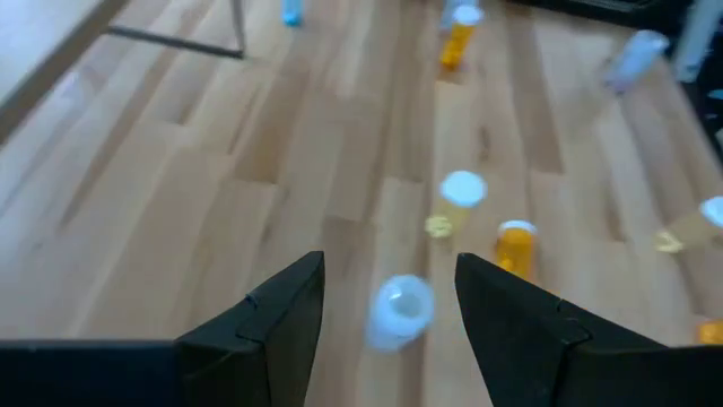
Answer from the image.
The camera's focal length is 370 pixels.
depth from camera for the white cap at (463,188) around 251 mm
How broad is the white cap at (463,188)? around 31 mm
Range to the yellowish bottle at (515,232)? around 287 mm
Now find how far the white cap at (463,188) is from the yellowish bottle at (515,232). around 70 mm
